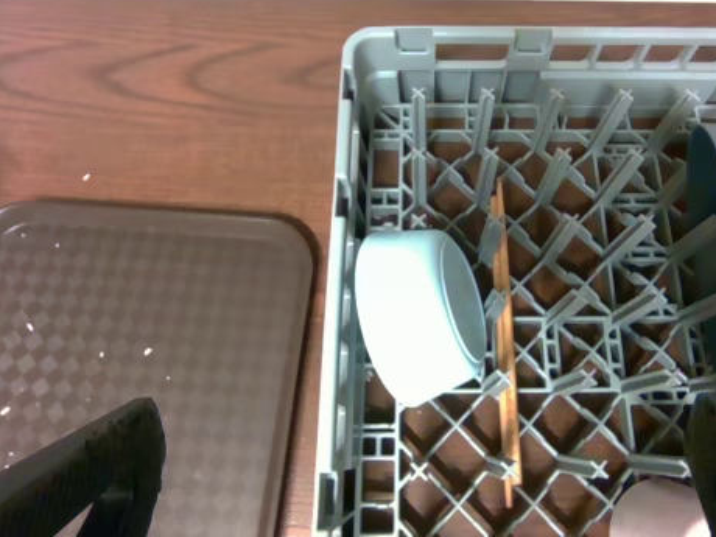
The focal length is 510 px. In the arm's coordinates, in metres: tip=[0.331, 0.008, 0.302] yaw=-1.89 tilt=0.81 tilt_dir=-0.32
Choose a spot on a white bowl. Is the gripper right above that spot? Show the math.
White bowl: at (422, 319)
Where the gripper would land: (429, 454)
Error right in the image ≈ -0.005 m
Error up in the image ≈ 0.071 m
Image right, in the arm's axes = (cos(yaw), sin(yaw)) = (cos(-1.89), sin(-1.89)) = (-0.314, -0.949)
Image up, in the arm's axes = (-sin(yaw), cos(yaw)) = (0.949, -0.314)
Move = error right · image right + error up · image up = -0.005 · (-0.314, -0.949) + 0.071 · (0.949, -0.314) = (0.069, -0.018) m
Goal = tip + move = (0.331, 0.008) + (0.069, -0.018) = (0.400, -0.010) m
Length of the move = √(0.069² + (-0.018)²) = 0.071 m
Lined up (within 0.02 m)? 0.071 ≥ 0.02, so no
